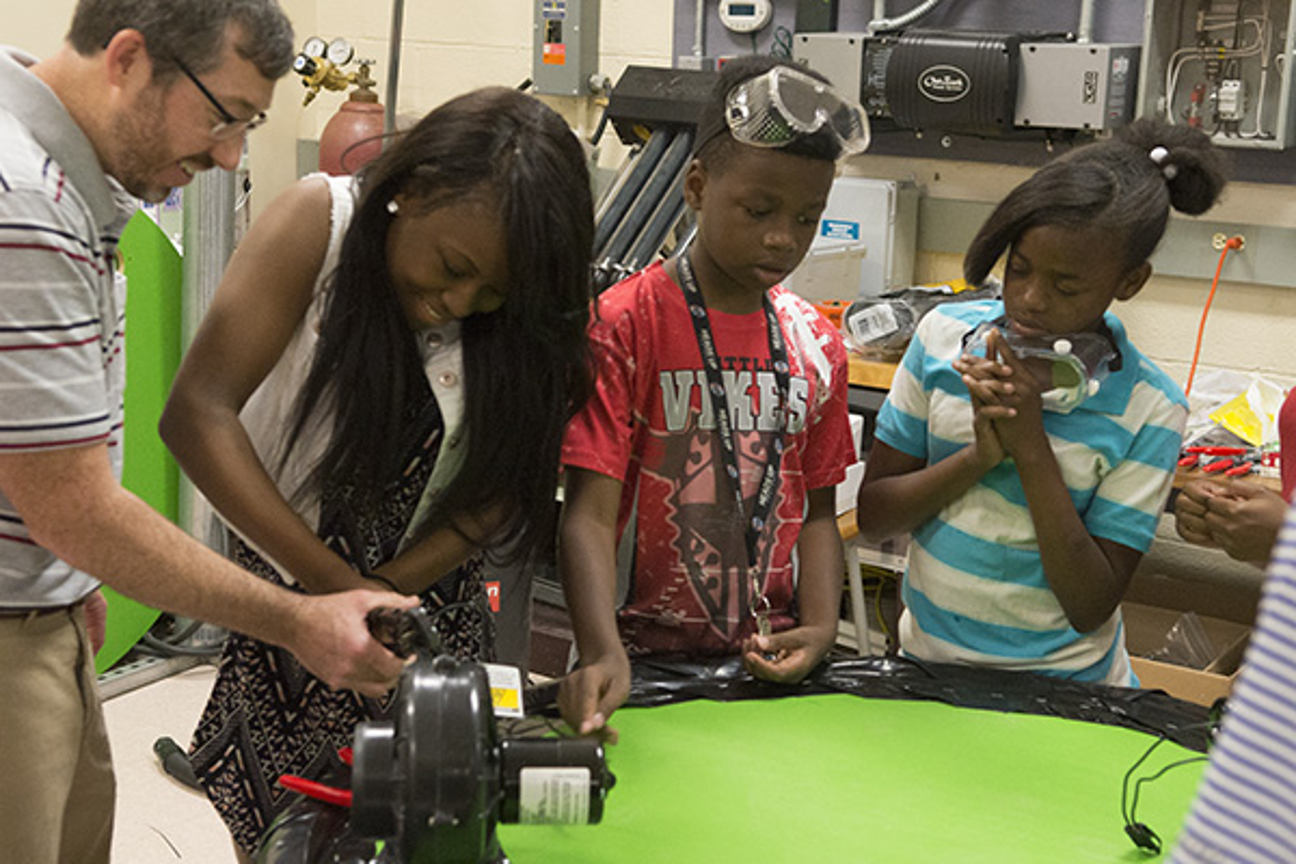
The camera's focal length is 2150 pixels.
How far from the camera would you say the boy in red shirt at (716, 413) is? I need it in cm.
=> 301.8 cm.
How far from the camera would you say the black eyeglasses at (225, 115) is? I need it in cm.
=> 272.7 cm.
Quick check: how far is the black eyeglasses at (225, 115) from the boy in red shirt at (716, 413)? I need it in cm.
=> 79.1 cm.
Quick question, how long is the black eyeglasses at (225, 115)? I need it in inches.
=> 5.2 in.
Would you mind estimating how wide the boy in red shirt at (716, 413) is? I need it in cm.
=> 36.4 cm.
